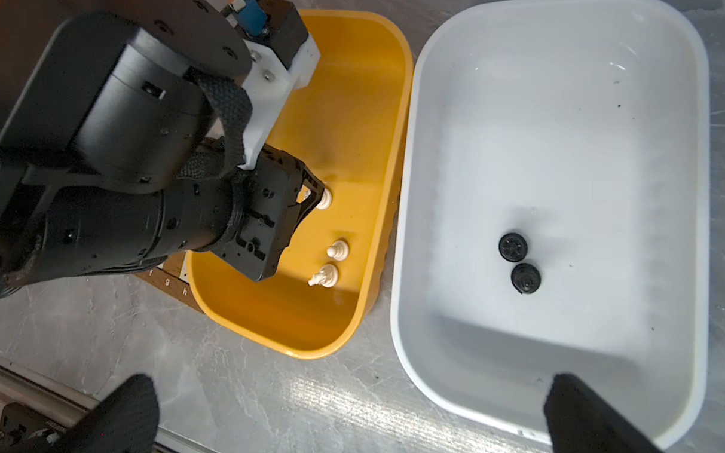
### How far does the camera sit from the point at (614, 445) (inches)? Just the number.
3.1

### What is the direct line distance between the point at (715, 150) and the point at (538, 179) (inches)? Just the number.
4.2

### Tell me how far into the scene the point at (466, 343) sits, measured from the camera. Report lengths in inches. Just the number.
12.4

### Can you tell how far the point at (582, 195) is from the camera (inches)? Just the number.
11.5

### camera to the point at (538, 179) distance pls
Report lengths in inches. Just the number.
11.9

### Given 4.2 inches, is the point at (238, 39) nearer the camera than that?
No

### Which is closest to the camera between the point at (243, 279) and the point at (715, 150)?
point at (715, 150)

